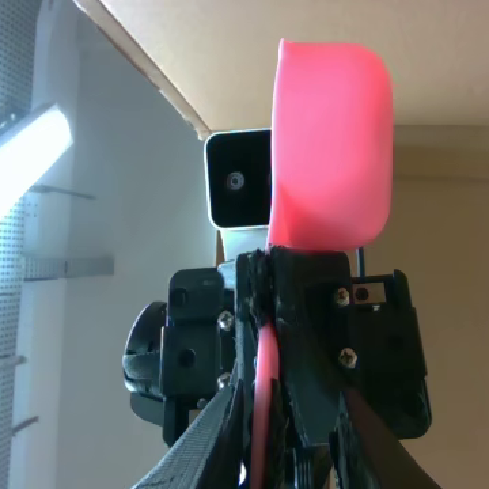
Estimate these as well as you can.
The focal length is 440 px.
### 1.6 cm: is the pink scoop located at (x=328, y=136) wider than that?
yes

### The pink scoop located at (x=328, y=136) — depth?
approx. 11.8 cm

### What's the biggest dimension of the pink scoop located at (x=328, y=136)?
approx. 5.8 cm

